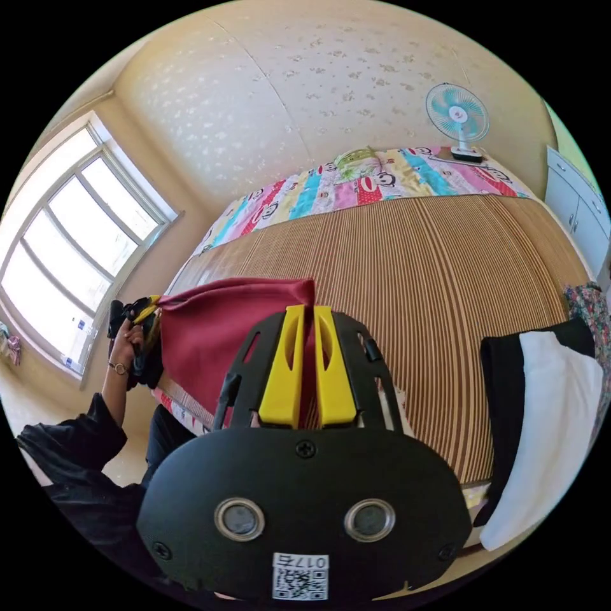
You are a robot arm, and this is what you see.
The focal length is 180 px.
Seen from the camera, the spot at pixel 157,292 lies at a depth of 1.253 m.
From the viewpoint of this photo, the spot at pixel 459,326 is 0.274 m away.
In the depth comparison of the spot at pixel 244,254 and the spot at pixel 262,389, the closer one is the spot at pixel 262,389.
Of the spot at pixel 259,240 and the spot at pixel 216,238, the one nearer the lens is the spot at pixel 259,240.
In this image, the depth of the spot at pixel 212,170 is roughly 1.175 m.
